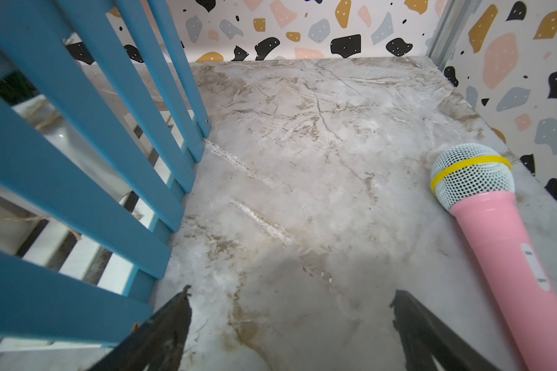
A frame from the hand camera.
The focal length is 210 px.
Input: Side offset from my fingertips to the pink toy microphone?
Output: right: 12.8 cm
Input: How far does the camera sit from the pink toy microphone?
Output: approximately 15.1 cm
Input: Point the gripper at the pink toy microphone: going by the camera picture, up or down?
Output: up
